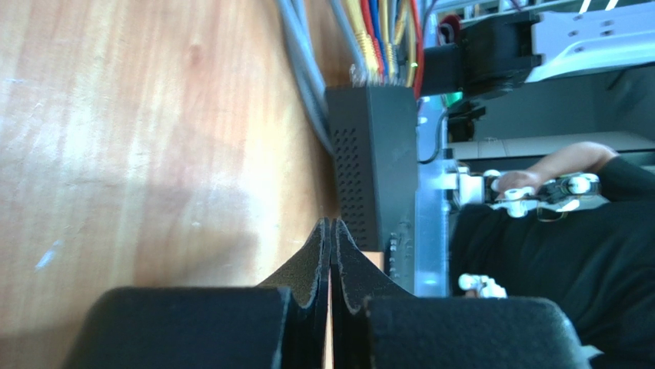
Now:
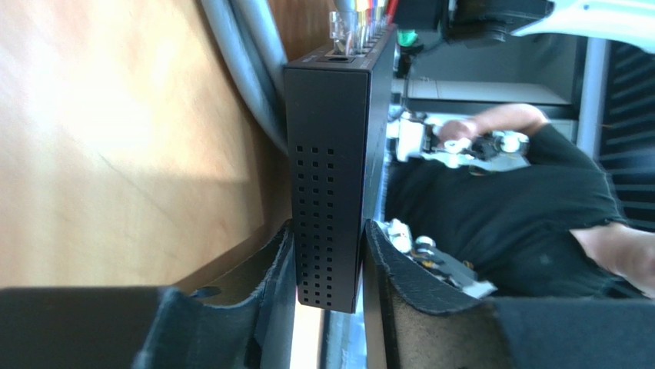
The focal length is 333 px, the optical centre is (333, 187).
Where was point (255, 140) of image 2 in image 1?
[317, 149]
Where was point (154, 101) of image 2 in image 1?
[276, 120]
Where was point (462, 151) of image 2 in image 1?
[525, 197]
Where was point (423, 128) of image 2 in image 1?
[483, 180]
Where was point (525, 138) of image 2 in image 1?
[594, 178]
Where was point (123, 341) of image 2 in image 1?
on the gripper
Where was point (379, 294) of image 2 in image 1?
on the gripper
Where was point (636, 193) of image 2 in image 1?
out of view
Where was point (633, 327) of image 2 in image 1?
on the gripper
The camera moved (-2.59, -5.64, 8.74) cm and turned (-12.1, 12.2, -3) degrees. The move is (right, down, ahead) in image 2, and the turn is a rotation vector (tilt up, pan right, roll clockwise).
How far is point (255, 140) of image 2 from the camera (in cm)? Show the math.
Same point in image 1: (317, 149)
Lens distortion: small
Without the rotation = (317, 149) rotated by (12.1, -12.2, 3) degrees = (245, 69)
Shift in y = 69 - 140 = -71 px
Pixels from centre = 69 - 187 = -118 px
Depth = (focal length * move down - pixels from centre * move ahead) / shift = (333 * (-5.64) - (-118) * 8.74) / (-71) = (-1878.12 - (-1031.32)) / (-71) = -846.8 / (-71) = 11.9 cm
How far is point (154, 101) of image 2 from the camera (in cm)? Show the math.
Same point in image 1: (276, 120)
Lens distortion: small
Without the rotation = (276, 120) rotated by (12.1, -12.2, 3) degrees = (198, 30)
Shift in y = 30 - 101 = -71 px
Pixels from centre = 30 - 187 = -157 px
Depth = (focal length * move down - pixels from centre * move ahead) / shift = (333 * (-5.64) - (-157) * 8.74) / (-71) = (-1878.12 - (-1372.18)) / (-71) = -505.94 / (-71) = 7.1 cm
